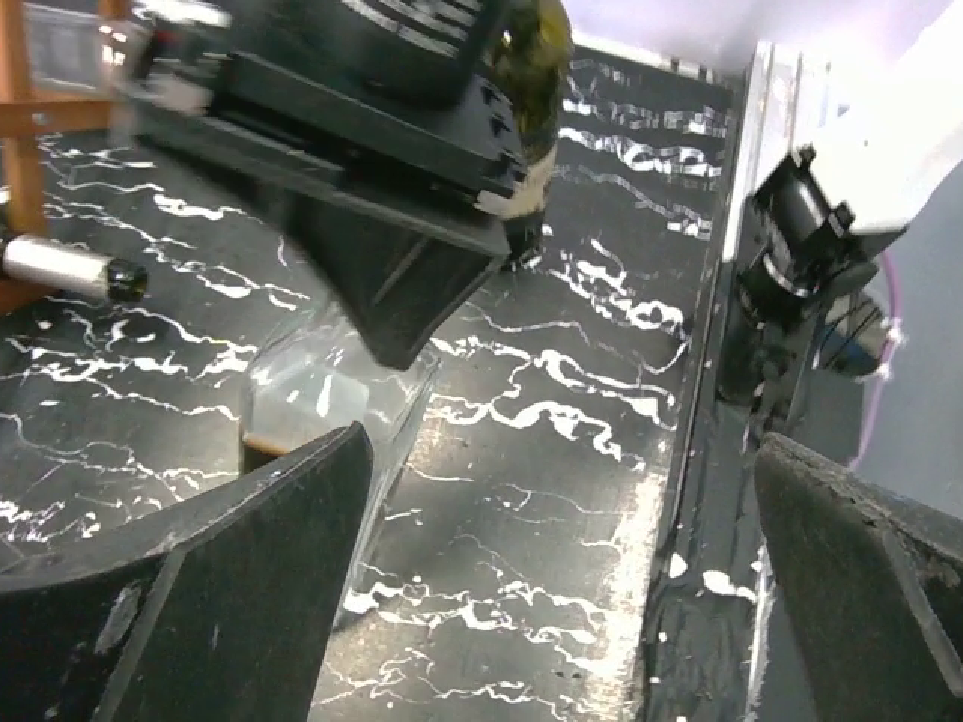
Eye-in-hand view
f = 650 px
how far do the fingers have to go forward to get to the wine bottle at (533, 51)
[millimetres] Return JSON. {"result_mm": 269}
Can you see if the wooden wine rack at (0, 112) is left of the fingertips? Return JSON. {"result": true}
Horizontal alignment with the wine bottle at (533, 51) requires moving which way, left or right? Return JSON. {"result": "left"}
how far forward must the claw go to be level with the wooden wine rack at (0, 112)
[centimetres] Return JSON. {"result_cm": 27.4}
